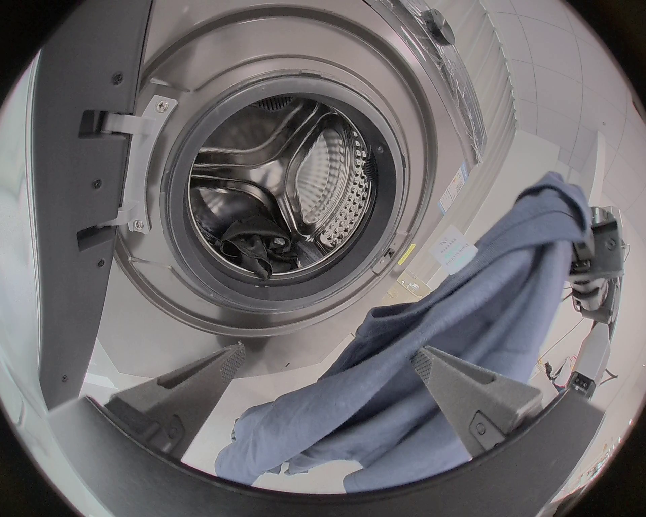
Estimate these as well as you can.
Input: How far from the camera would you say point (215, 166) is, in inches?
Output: 13.6 inches.
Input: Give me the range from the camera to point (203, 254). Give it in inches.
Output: 8.6 inches.
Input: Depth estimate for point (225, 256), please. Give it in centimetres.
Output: 28.8 centimetres.
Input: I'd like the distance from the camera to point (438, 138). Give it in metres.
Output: 0.204 metres.
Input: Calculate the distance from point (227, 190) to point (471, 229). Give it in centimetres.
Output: 257.1 centimetres.
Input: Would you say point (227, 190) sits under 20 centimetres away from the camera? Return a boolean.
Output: False
